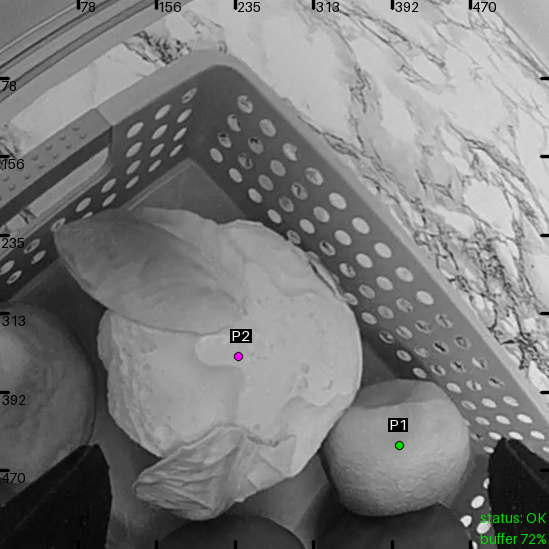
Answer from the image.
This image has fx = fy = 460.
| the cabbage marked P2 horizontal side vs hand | left |
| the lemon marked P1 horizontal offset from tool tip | 4 cm right |
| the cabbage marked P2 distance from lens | 16 cm |
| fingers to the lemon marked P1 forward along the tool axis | 6 cm |
